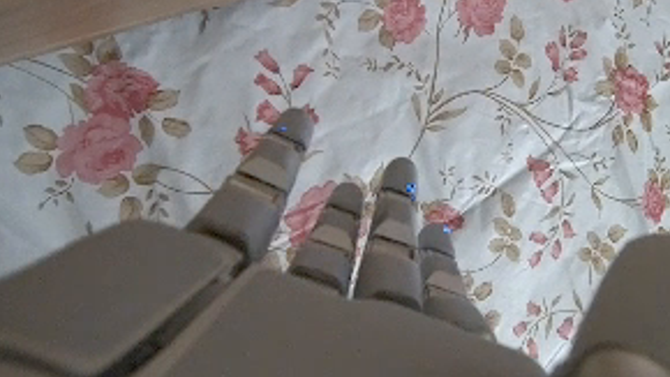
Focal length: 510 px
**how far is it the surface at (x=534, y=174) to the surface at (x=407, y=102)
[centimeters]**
16.5

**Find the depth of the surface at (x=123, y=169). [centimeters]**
48.3

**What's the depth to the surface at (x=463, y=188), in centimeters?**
53.3

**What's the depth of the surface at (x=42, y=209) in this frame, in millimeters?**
472

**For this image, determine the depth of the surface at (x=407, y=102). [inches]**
20.5

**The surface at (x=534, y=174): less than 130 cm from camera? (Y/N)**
Y

